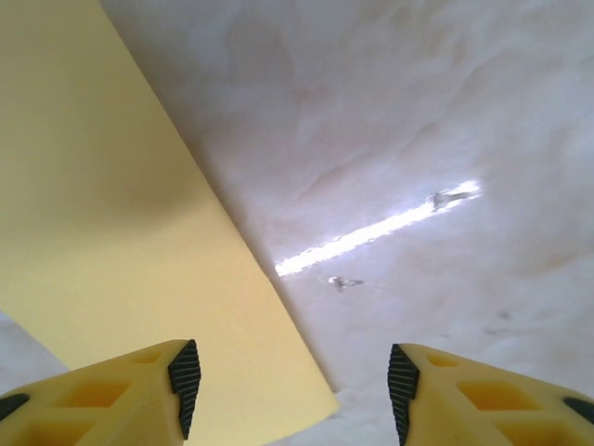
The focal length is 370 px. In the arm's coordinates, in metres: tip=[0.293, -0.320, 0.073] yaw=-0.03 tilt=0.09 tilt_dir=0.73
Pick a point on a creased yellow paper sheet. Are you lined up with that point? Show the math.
Creased yellow paper sheet: pixel (124, 257)
Going straight down, the gripper lands at: (283, 252)
Gap right in the picture: about -0.065 m
Gap up in the picture: about -0.002 m
Picture right, in the arm's axes = (cos(yaw), sin(yaw)) = (cos(-0.03), sin(-0.03)) = (1.000, -0.030)
Picture up, in the arm's axes = (-sin(yaw), cos(yaw)) = (0.030, 1.000)
Move = gap right * picture right + gap up * picture up = -0.065 * (1.000, -0.030) + (-0.002) * (0.030, 1.000) = (-0.065, 0.000) m
New position = tip + move = (0.293, -0.320) + (-0.065, 0.000) = (0.228, -0.320) m
Distance to move = sqrt((-0.065)^2 + 0.000^2) = 0.065 m
Lined up (within 0.02 m)? 0.065 >= 0.02, so no
